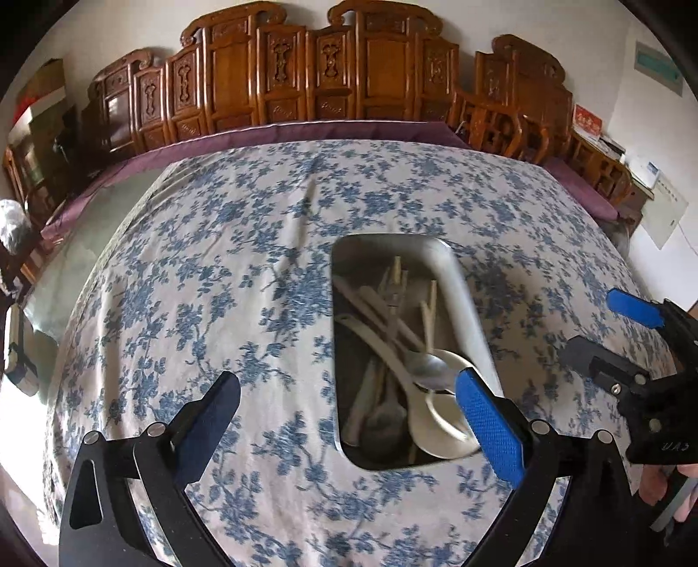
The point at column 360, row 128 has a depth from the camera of 35.7 inches.
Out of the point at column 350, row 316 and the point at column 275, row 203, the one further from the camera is the point at column 275, row 203.
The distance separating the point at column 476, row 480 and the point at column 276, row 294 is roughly 10.5 inches.
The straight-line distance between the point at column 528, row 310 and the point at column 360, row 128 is 37.1 inches.
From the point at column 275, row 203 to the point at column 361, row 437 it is 13.5 inches.
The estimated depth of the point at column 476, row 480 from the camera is 6.6 inches.
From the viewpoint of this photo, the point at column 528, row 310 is 10.8 inches away.
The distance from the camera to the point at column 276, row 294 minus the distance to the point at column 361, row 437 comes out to 3.3 inches.
